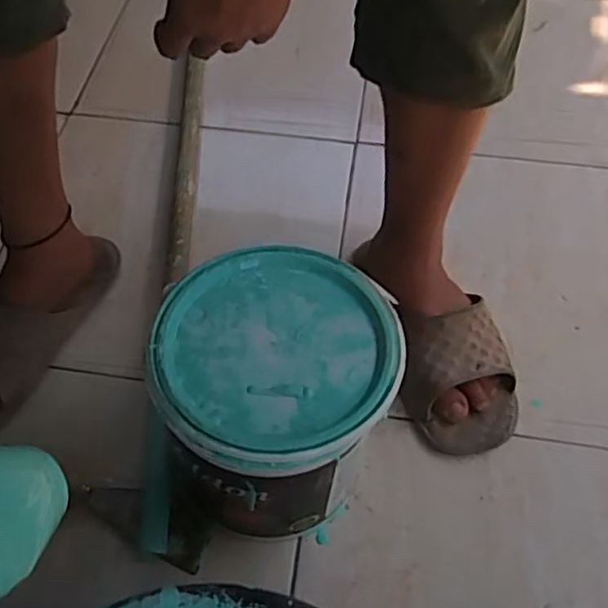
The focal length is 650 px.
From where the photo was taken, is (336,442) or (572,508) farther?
(572,508)

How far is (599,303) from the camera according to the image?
731 millimetres

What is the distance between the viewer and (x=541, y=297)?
74.1cm

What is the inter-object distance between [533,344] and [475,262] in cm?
11.8

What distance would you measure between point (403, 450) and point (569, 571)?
174 mm

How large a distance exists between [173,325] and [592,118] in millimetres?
711

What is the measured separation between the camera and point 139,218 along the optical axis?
2.546ft

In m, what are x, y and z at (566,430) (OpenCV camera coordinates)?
(0.256, 0.126, 0.645)

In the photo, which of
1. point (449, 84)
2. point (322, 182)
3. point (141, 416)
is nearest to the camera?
point (449, 84)

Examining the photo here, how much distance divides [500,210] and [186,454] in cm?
50.9

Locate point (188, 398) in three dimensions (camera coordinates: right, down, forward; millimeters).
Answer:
(-80, 65, 435)

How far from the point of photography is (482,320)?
0.646m

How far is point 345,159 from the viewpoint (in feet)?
2.773

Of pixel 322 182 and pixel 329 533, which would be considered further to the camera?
pixel 322 182

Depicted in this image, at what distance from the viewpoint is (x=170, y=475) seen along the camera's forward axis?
568mm

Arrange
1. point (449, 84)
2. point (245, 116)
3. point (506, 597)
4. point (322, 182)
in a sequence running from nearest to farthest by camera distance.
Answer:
1. point (449, 84)
2. point (506, 597)
3. point (322, 182)
4. point (245, 116)

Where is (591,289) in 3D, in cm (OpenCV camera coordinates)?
(31.5, -1.4, 74.3)

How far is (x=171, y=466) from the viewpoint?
572 millimetres

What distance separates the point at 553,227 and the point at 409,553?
433 millimetres

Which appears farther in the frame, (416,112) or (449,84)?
(416,112)

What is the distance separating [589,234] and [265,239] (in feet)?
1.249

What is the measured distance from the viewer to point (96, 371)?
25.76 inches

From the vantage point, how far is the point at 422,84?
0.505m
